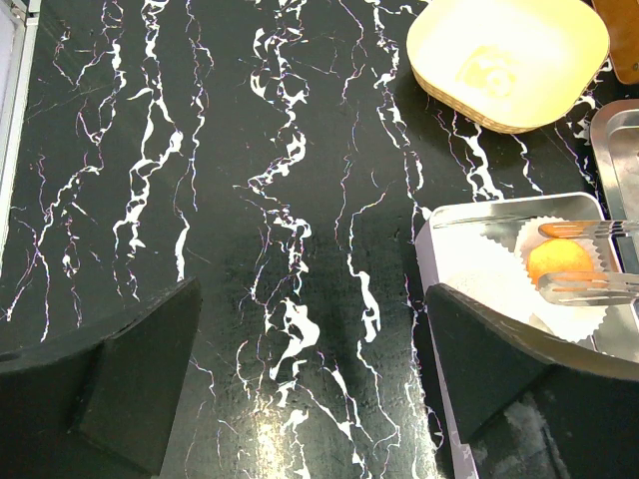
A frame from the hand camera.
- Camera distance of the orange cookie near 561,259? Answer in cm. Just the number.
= 25.0
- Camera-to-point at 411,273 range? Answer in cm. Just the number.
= 29.6
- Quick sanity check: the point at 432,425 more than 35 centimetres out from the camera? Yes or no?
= no
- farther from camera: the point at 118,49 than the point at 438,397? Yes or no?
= yes
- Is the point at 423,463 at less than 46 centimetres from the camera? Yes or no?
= yes
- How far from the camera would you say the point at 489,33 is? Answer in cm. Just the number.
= 35.3
